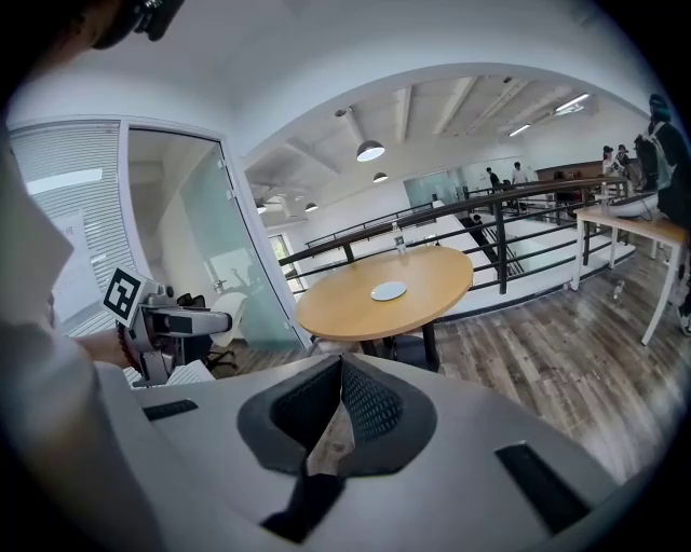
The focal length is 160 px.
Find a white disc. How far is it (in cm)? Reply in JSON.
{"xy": [387, 290], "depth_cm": 68.6}
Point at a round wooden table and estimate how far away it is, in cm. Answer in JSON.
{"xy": [420, 281], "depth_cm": 67.0}
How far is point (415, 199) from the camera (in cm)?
618.3
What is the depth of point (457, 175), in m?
5.45
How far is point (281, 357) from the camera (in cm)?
162.4
